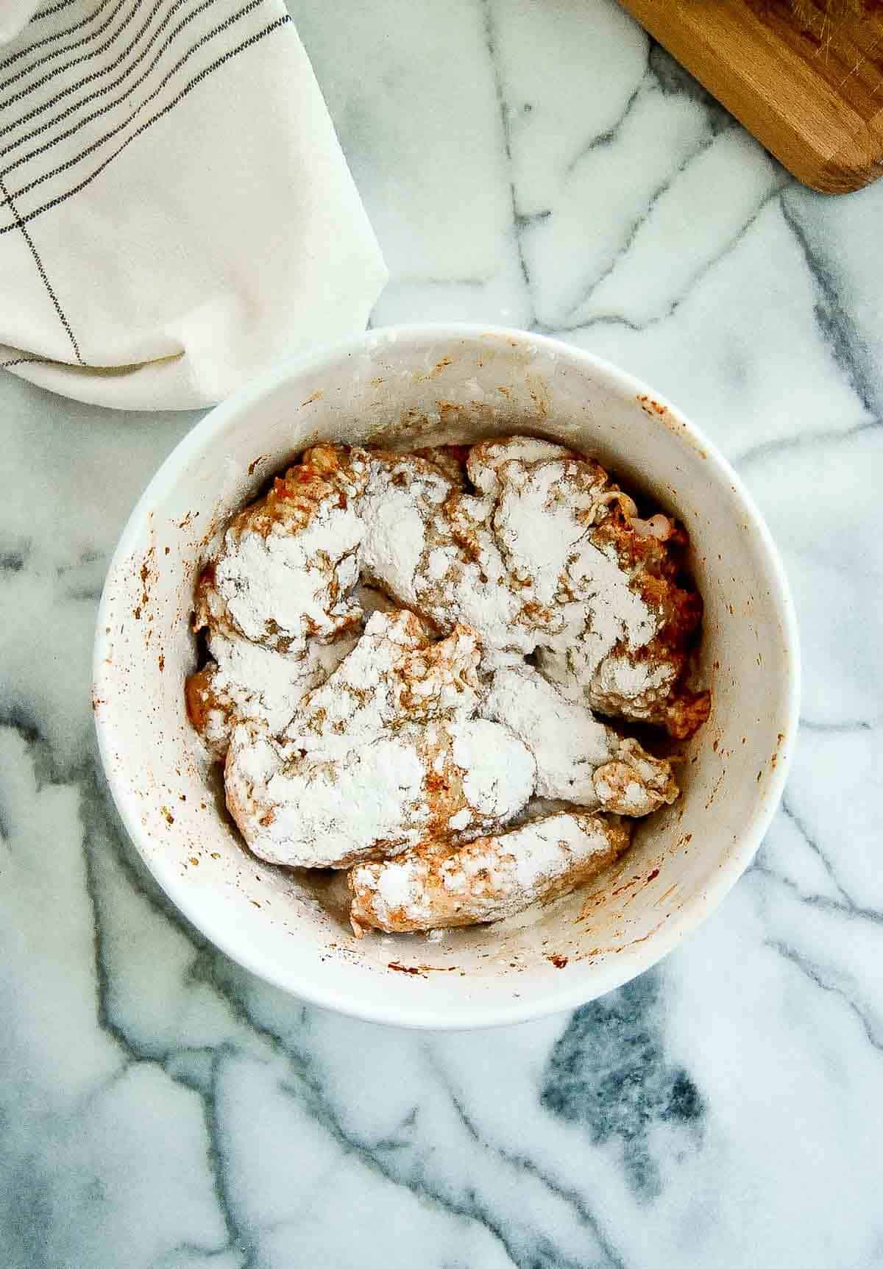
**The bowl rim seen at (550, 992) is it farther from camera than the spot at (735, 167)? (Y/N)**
N

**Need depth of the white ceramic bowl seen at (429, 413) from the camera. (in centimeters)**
I'd estimate 61.9 cm.

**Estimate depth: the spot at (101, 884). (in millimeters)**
It's 687 mm away.

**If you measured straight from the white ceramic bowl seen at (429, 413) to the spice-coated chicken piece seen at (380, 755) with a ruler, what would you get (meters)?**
Looks like 0.129 m.

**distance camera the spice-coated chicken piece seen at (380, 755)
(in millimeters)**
Roughly 594 mm from the viewpoint.

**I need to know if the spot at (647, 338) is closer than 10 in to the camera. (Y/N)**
N

